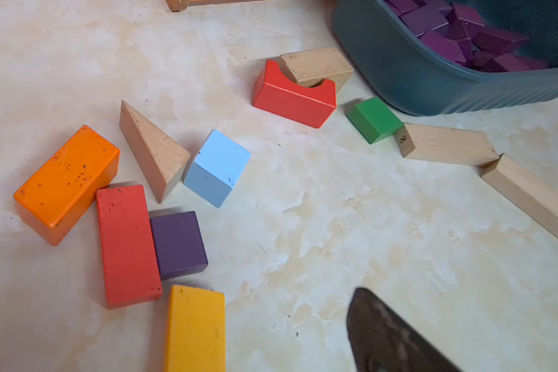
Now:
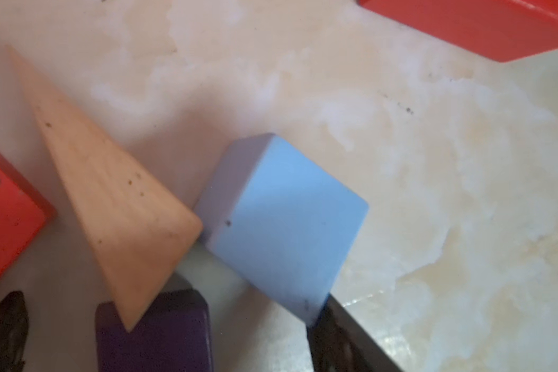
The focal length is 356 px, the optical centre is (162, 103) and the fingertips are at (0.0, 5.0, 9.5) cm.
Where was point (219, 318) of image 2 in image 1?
[201, 218]
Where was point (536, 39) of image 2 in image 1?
[320, 114]
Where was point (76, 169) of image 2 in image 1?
[147, 134]
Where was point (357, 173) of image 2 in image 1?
[259, 168]
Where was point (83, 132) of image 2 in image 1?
[148, 124]
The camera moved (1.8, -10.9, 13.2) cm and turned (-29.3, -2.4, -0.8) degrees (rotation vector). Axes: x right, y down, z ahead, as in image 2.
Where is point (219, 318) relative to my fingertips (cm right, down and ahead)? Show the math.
Same point in image 1: (201, 218)
Lens distortion: small
Without the rotation = (201, 218) rotated by (29.3, 2.4, 0.8) degrees = (215, 32)
Shift in y = 32 - 318 = -286 px
Pixels from centre = 32 - 103 = -71 px
Depth = (focal length * move down - pixels from centre * move ahead) / shift = (356 * (-10.9) - (-71) * 13.2) / (-286) = (-3880.4 - (-937.2)) / (-286) = -2943.2 / (-286) = 10.3 cm
Right of the camera ≈ 1.6 cm
Down from the camera ≈ 5.8 cm
Offset = (right, down, depth) - fingertips = (1.6, 5.8, 10.3) - (0.0, 5.0, 9.5) = (1.6, 0.8, 0.8) cm
Is that point where the fingertips would close? maybe
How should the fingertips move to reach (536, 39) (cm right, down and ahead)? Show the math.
Same point in image 1: (320, 114)
Lens distortion: small
Without the rotation = (320, 114) rotated by (29.3, 2.4, 0.8) degrees = (361, -82)
Shift in x = 361 - 536 = -175 px
Pixels from centre = 361 - 162 = 199 px
Depth = (focal length * move right - pixels from centre * move ahead) / shift = (356 * 1.8 - 199 * 13.2) / (-175) = (640.8 - 2626.8) / (-175) = -1986 / (-175) = 11.3 cm
Right of the camera = (x - centre x) * depth / focal length = (536 - 162) * 11.3 / 356 = 11.9 cm
Down from the camera = (y - centre y) * depth / focal length = (39 - 103) * 11.3 / 356 = -2.0 cm
Offset = (right, down, depth) - fingertips = (11.9, -2.0, 11.3) - (0.0, 5.0, 9.5) = (11.9, -7.0, 1.8) cm
Is that point where the fingertips would close? no
